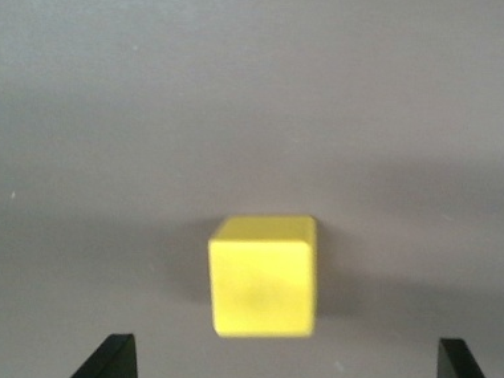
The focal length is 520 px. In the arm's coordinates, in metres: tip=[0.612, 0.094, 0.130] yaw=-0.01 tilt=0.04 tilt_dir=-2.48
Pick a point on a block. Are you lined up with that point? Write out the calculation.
Block: at (263, 275)
Spot straight below the gripper: (307, 262)
Offset right in the picture ≈ -0.022 m
Offset up in the picture ≈ -0.006 m
Picture right, in the arm's axes = (cos(yaw), sin(yaw)) = (cos(-0.01), sin(-0.01)) = (1.000, -0.010)
Picture up, in the arm's axes = (-sin(yaw), cos(yaw)) = (0.010, 1.000)
Move = offset right × picture right + offset up × picture up = -0.022 × (1.000, -0.010) + (-0.006) × (0.010, 1.000) = (-0.022, -0.006) m
Goal = tip + move = (0.612, 0.094) + (-0.022, -0.006) = (0.590, 0.088) m
Length of the move = √((-0.022)² + (-0.006)²) = 0.023 m
Lined up (within 0.02 m)? 0.023 ≥ 0.02, so no
